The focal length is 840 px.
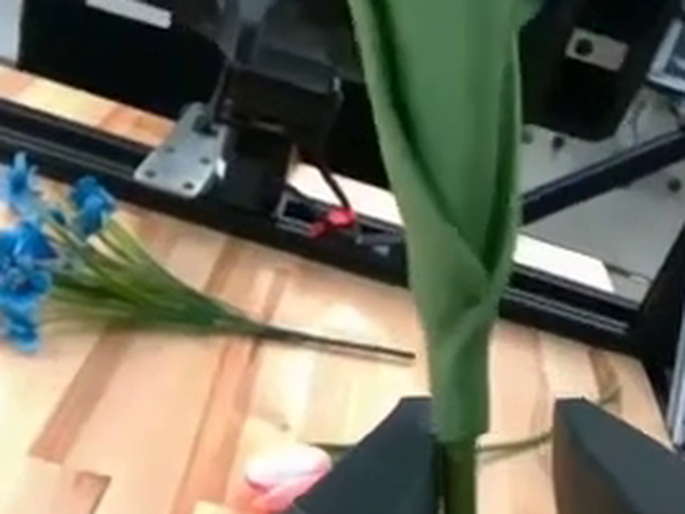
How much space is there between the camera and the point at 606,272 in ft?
2.611

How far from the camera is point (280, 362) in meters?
0.550

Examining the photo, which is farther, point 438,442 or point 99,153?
point 99,153

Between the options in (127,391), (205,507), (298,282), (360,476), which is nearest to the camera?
(360,476)

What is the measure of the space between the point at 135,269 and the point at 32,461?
159 millimetres

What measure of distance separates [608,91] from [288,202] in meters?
0.448

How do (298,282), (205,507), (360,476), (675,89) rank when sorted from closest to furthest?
1. (360,476)
2. (205,507)
3. (298,282)
4. (675,89)

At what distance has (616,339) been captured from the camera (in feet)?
2.259

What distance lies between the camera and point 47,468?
425 mm

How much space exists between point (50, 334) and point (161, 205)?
0.183 metres

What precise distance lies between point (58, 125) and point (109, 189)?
8.4 centimetres

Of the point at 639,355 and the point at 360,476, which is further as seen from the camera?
the point at 639,355

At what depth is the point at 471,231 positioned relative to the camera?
9.0 centimetres

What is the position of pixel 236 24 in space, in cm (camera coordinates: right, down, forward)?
(-2.5, -5.5, 20.5)

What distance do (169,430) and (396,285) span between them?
0.262 metres

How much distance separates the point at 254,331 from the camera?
0.572m

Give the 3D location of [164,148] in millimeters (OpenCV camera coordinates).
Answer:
(-147, -90, 721)

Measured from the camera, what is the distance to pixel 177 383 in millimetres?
505

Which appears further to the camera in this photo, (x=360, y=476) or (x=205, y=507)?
(x=205, y=507)

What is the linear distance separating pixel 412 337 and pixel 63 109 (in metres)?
0.369

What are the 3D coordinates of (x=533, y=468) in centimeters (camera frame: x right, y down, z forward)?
(12.4, 13.7, 52.7)

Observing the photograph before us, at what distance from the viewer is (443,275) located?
9.2 centimetres

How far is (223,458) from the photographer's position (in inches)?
18.18
